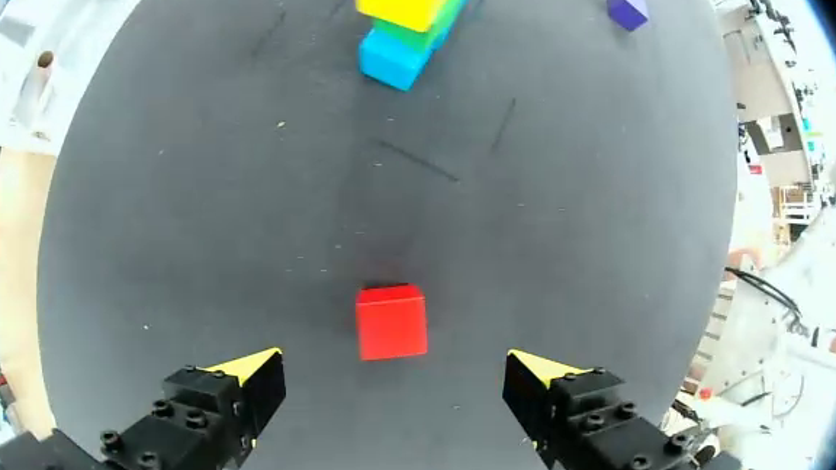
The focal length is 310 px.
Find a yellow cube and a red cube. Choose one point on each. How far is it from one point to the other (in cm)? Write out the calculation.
Yellow cube: pixel (399, 0), depth: about 8.7 cm
Red cube: pixel (389, 312), depth: about 14.0 cm
Difference across the image: about 12.2 cm
Depth difference = 14.0 - 8.7 = 5.3 cm
Distance = sqrt(difference across the image^2 + depth difference^2) = sqrt(12.2^2 + 5.3^2) = 13.3 cm
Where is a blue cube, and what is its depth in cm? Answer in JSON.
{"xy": [389, 61], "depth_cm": 13.6}
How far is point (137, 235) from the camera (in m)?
0.16
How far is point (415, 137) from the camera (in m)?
0.17
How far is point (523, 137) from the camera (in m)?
0.17
